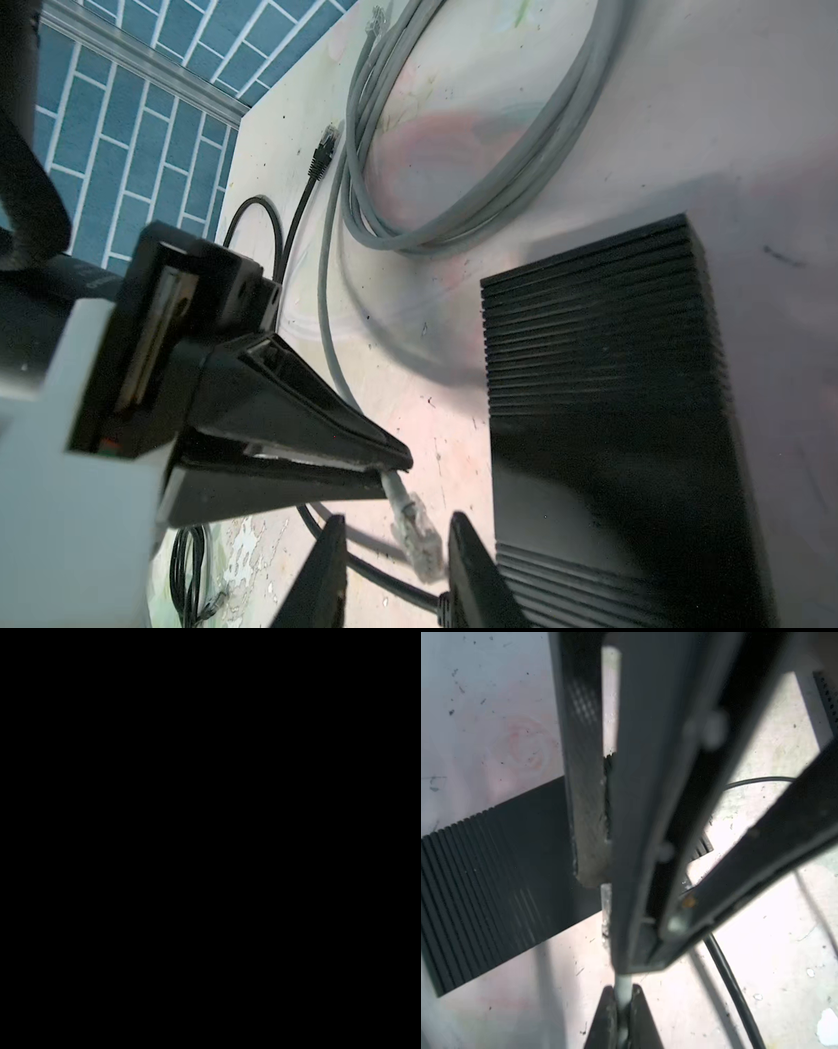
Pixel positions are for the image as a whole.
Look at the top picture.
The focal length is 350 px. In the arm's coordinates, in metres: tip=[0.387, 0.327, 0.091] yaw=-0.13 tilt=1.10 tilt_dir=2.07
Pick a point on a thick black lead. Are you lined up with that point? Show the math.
Thick black lead: pixel (387, 575)
Going straight down, the gripper lands at: (419, 525)
Error right in the image ≈ -0.080 m
Error up in the image ≈ -0.037 m
Image right, in the arm's axes = (cos(yaw), sin(yaw)) = (cos(-0.13), sin(-0.13)) = (0.992, -0.130)
Image up, in the arm's axes = (-sin(yaw), cos(yaw)) = (0.130, 0.992)
Move = error right × image right + error up × image up = -0.080 × (0.992, -0.130) + (-0.037) × (0.130, 0.992) = (-0.084, -0.026) m
Target = tip + move = (0.387, 0.327) + (-0.084, -0.026) = (0.303, 0.301) m
Length of the move = √((-0.084)² + (-0.026)²) = 0.088 m
Lined up (within 0.02 m)? 0.088 ≥ 0.02, so no
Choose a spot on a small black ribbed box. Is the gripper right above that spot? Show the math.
Small black ribbed box: pixel (603, 408)
Going straight down, the gripper lands at: (419, 525)
Error right in the image ≈ 0.043 m
Error up in the image ≈ 0.030 m
Image right, in the arm's axes = (cos(yaw), sin(yaw)) = (cos(-0.13), sin(-0.13)) = (0.992, -0.130)
Image up, in the arm's axes = (-sin(yaw), cos(yaw)) = (0.130, 0.992)
Move = error right × image right + error up × image up = 0.043 × (0.992, -0.130) + 0.030 × (0.130, 0.992) = (0.047, 0.024) m
Target = tip + move = (0.387, 0.327) + (0.047, 0.024) = (0.434, 0.351) m
Length of the move = √(0.047² + 0.024²) = 0.053 m
Lined up (within 0.02 m)? 0.053 ≥ 0.02, so no
